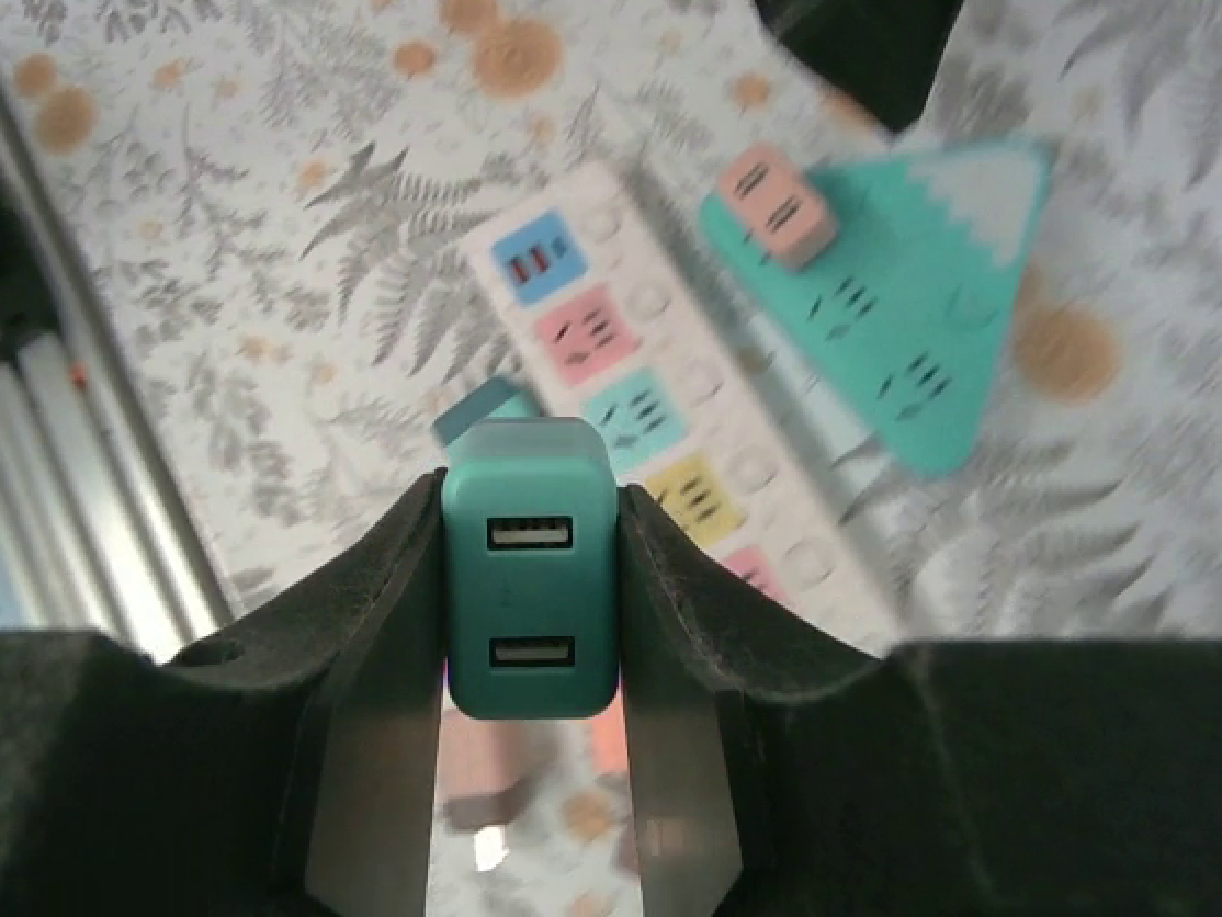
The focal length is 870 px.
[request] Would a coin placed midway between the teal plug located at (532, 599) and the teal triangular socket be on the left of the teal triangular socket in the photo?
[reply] yes
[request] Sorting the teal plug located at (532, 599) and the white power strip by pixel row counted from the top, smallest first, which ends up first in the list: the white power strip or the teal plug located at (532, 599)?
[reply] the white power strip
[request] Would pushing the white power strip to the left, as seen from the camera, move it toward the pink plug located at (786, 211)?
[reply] no
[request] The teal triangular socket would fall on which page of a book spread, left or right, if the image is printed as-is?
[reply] right
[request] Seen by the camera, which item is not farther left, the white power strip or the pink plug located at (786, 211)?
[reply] the pink plug
